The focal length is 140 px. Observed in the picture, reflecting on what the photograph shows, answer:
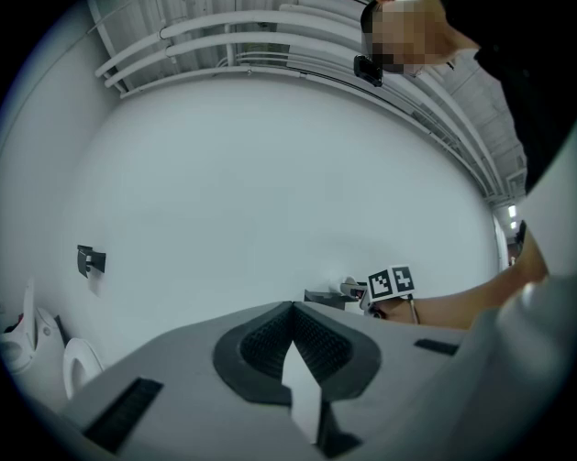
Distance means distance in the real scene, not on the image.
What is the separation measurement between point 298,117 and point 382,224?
72.8cm

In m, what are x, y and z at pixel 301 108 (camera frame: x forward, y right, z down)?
(0.686, 0.078, -0.750)

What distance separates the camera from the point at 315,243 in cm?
50.6

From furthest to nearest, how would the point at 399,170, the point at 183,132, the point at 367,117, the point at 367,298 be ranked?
1. the point at 367,117
2. the point at 399,170
3. the point at 183,132
4. the point at 367,298

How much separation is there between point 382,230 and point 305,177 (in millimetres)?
427

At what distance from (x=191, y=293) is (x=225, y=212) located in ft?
1.052

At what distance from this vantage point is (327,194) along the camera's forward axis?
1.842 feet

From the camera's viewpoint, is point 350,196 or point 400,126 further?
point 400,126

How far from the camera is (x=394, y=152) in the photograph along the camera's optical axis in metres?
0.724

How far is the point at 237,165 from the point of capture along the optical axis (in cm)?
53.6

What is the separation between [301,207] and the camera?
531 millimetres

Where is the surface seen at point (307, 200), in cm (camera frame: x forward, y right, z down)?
(54.1, 7.7, -12.1)

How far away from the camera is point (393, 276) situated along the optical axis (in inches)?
9.19

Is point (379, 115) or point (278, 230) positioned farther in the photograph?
point (379, 115)

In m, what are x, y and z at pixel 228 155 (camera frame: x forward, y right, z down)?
(0.543, -0.264, -0.334)

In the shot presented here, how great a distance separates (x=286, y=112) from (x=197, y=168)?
1.917 ft

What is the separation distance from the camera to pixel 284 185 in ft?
1.780

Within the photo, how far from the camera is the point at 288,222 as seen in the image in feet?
1.673

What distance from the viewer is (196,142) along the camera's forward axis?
0.540 meters

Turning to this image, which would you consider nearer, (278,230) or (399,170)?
(278,230)

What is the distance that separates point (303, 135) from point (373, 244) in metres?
0.629

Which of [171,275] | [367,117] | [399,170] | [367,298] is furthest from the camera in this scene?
[367,117]

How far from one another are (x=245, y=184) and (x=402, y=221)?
2.547 ft
